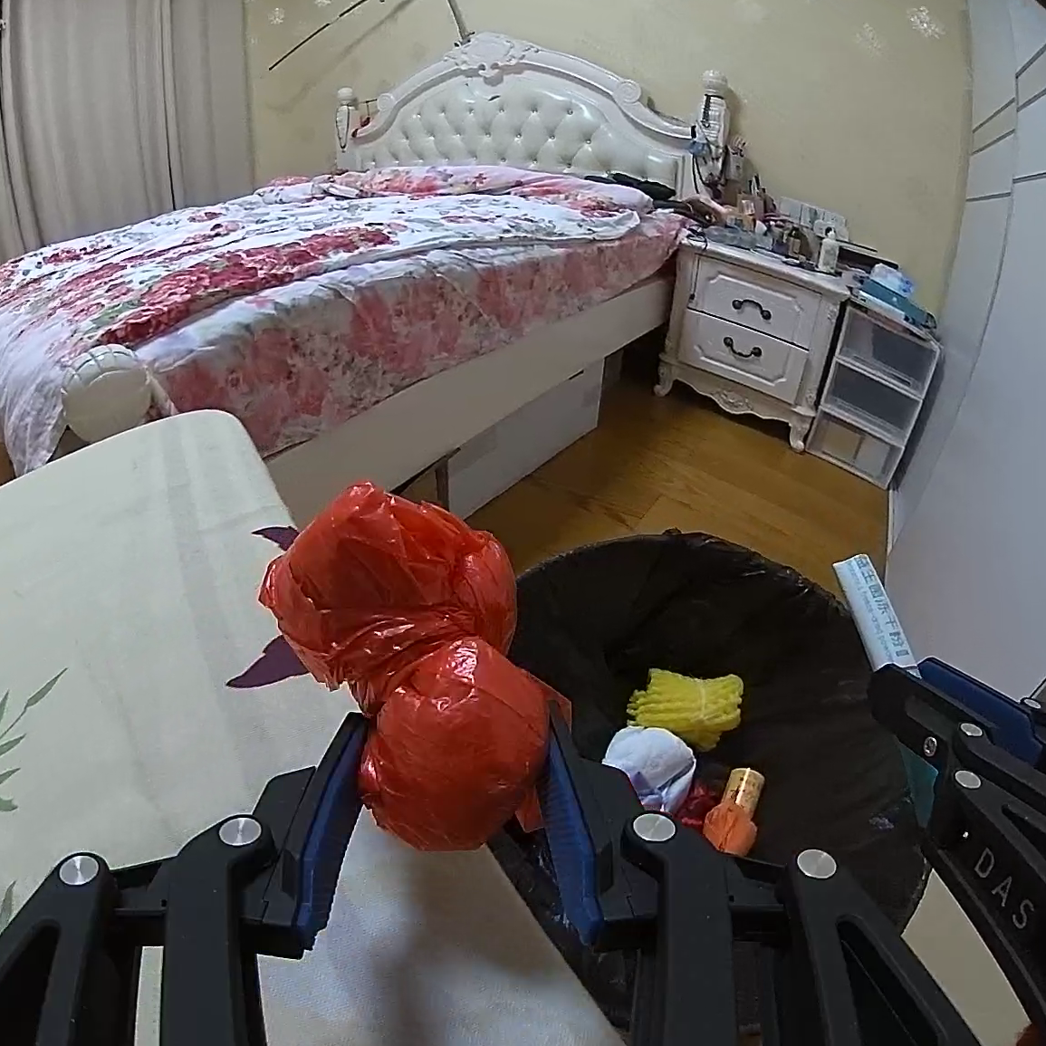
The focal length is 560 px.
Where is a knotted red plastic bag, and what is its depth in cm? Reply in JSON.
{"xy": [417, 659], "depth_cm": 10.3}
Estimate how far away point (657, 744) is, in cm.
30.2
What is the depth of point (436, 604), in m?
0.107
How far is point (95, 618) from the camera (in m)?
0.189
